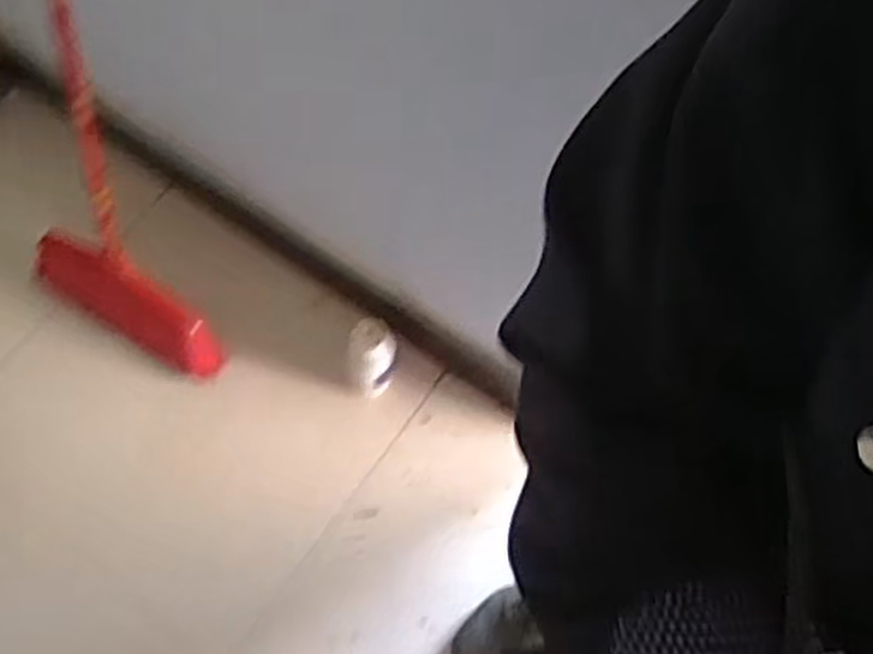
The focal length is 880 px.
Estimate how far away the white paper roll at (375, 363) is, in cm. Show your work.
Opposite edges: (372, 319), (372, 398)
Actual size ≈ 11.7 cm
Apparent size = 398 − 319 = 79 px
Distance from the camera = focal length × actual size / apparent size = 880 × 11.7 / 79 = 130.3 cm
